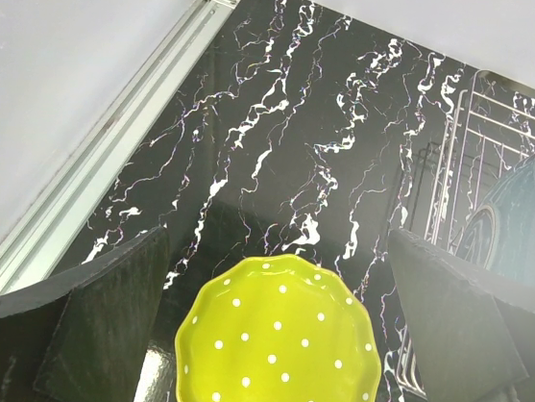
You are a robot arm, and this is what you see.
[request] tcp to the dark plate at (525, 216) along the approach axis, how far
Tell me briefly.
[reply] Approx. 9.5 cm.
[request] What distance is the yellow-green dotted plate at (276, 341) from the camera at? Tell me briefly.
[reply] Close to 36.4 cm.
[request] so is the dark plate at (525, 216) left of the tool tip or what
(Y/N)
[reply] N
